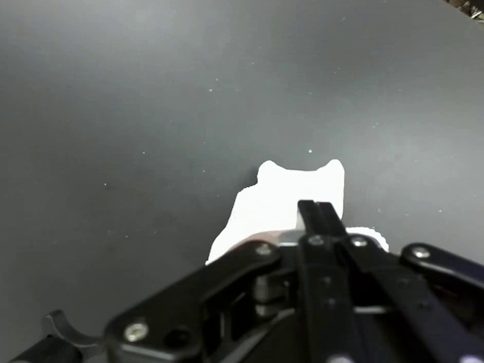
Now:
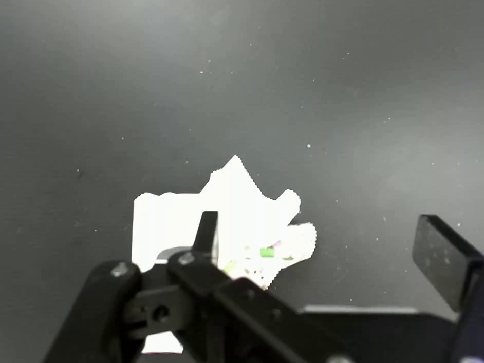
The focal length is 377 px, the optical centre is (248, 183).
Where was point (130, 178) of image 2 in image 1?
[154, 189]
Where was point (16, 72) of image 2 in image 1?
[36, 97]
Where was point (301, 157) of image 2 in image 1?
[304, 160]
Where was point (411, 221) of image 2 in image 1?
[401, 209]
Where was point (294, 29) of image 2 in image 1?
[290, 45]
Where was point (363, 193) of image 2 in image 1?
[359, 188]
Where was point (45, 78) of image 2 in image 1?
[66, 101]
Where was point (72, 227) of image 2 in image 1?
[104, 236]
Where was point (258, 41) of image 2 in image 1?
[259, 58]
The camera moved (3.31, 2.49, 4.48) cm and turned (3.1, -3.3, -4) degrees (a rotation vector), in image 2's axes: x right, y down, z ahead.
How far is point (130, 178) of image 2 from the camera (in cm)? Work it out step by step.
Match in image 1: (154, 189)
Lens distortion: small
Without the rotation = (154, 189) rotated by (-3.1, 3.3, 4) degrees = (176, 203)
Parallax in x = 176 - 130 = 46 px
Pixels from centre = 176 - 248 = -72 px
Depth = (focal length * move right - pixels from centre * move ahead) / parallax = (377 * 3.31 - (-72) * 4.48) / 46 = (1247.87 - (-322.56)) / 46 = 1570.43 / 46 = 34.1 cm
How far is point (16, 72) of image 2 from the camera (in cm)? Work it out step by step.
Match in image 1: (36, 97)
Lens distortion: small
Without the rotation = (36, 97) rotated by (-3.1, 3.3, 4) degrees = (71, 107)
Parallax in x = 71 - 16 = 55 px
Pixels from centre = 71 - 248 = -177 px
Depth = (focal length * move right - pixels from centre * move ahead) / parallax = (377 * 3.31 - (-177) * 4.48) / 55 = (1247.87 - (-792.96)) / 55 = 2040.83 / 55 = 37.1 cm
